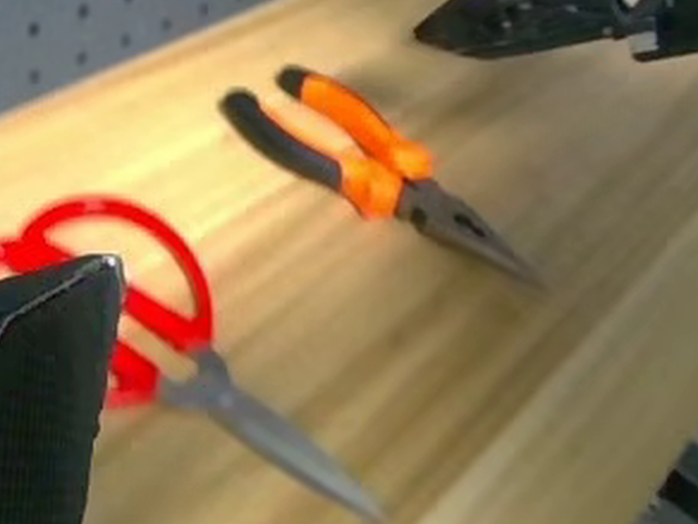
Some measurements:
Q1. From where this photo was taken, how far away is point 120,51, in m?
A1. approx. 0.419 m

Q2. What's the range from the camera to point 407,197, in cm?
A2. approx. 39.9 cm

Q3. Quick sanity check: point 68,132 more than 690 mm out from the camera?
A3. no

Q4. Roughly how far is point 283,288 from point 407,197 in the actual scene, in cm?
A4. approx. 7.1 cm

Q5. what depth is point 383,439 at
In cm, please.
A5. approx. 33.0 cm

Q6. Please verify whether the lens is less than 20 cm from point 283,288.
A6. no

